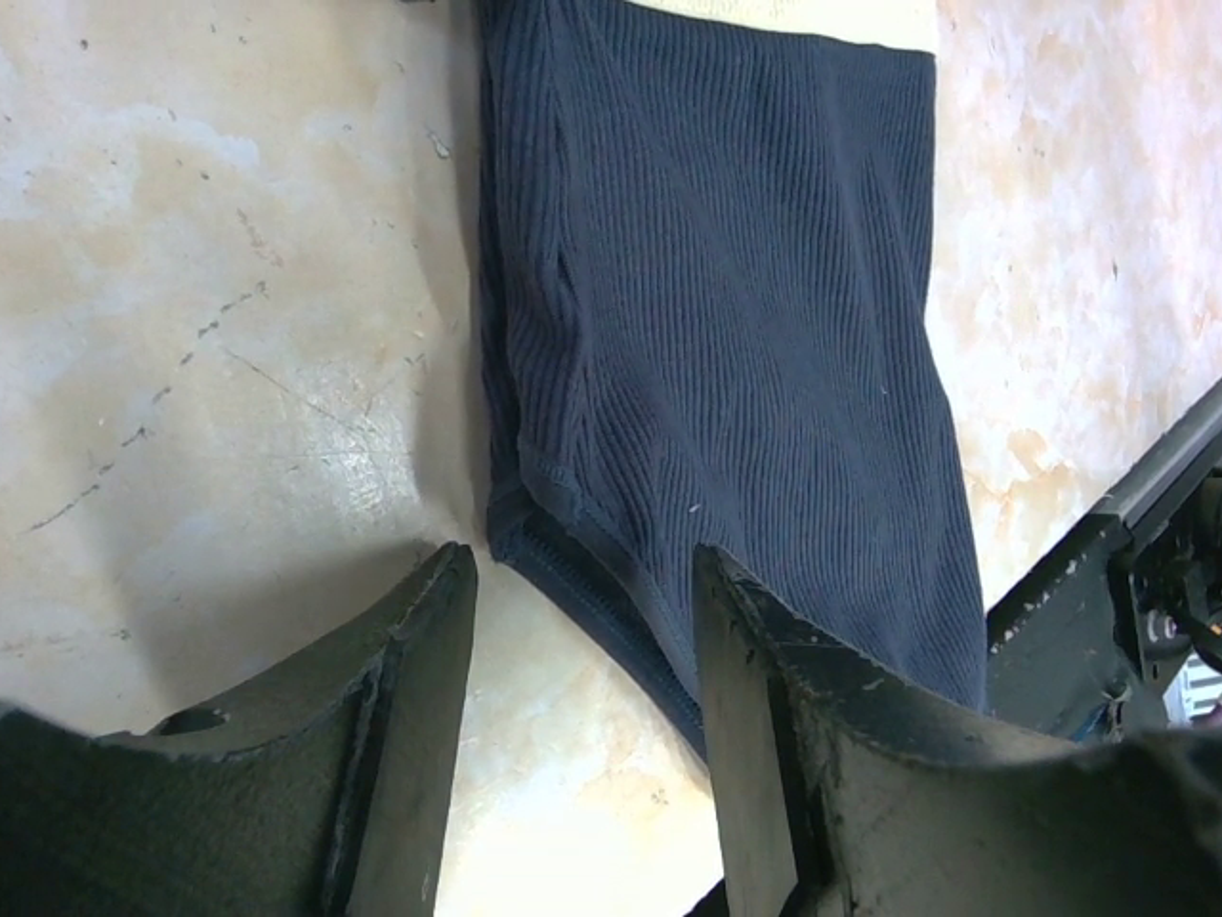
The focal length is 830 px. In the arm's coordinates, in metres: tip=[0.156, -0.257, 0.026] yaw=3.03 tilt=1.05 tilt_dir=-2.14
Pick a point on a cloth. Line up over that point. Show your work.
Cloth: pixel (716, 396)
Going straight down, the gripper lands at: (531, 559)
Gap right in the picture ≈ 0.049 m
Gap up in the picture ≈ 0.035 m
Picture right, in the arm's axes = (cos(yaw), sin(yaw)) = (cos(3.03), sin(3.03)) = (-0.994, 0.111)
Picture up, in the arm's axes = (-sin(yaw), cos(yaw)) = (-0.111, -0.994)
Move = gap right × picture right + gap up × picture up = 0.049 × (-0.994, 0.111) + 0.035 × (-0.111, -0.994) = (-0.053, -0.029) m
Target = tip + move = (0.156, -0.257) + (-0.053, -0.029) = (0.103, -0.286) m
Length of the move = √((-0.053)² + (-0.029)²) = 0.060 m
Lined up to begin with (within 0.02 m)? 0.060 ≥ 0.02, so no
